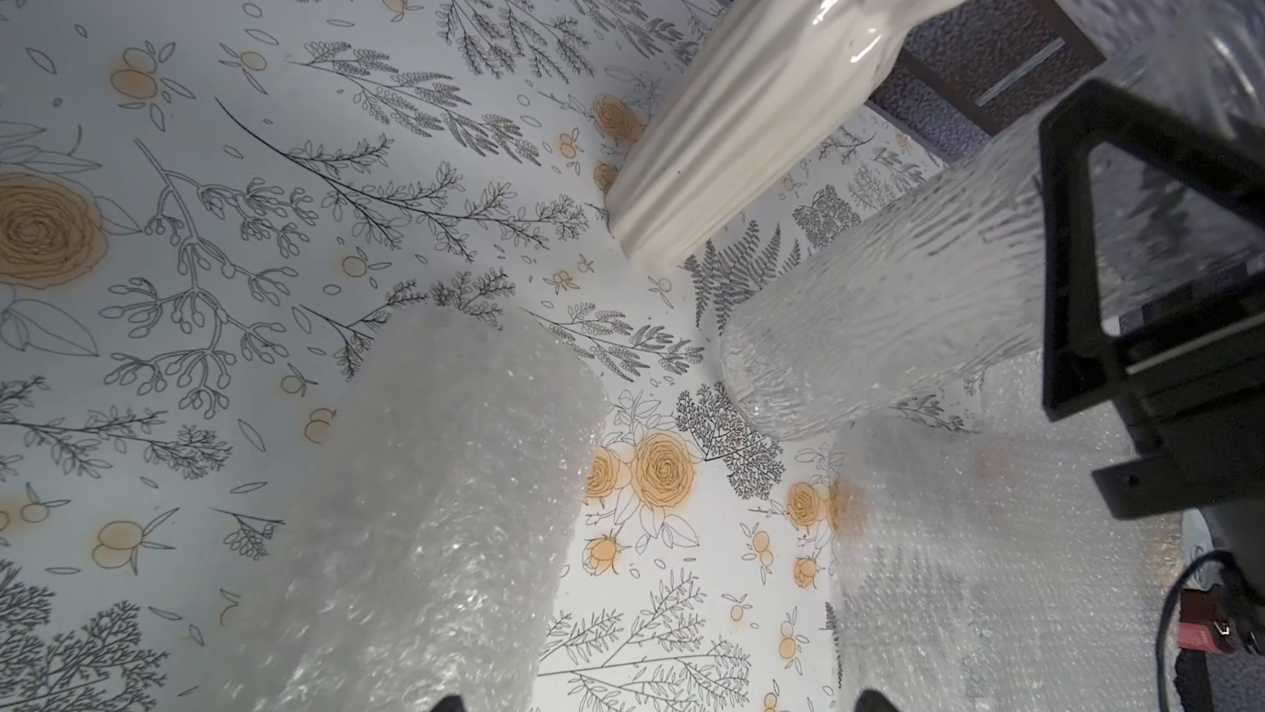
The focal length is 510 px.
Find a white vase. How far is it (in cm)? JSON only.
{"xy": [800, 50], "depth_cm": 16.9}
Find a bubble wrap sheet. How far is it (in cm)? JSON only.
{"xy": [1001, 588], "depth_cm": 40.8}
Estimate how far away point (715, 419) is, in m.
0.306
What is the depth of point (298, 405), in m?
0.204
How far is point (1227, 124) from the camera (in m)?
0.123
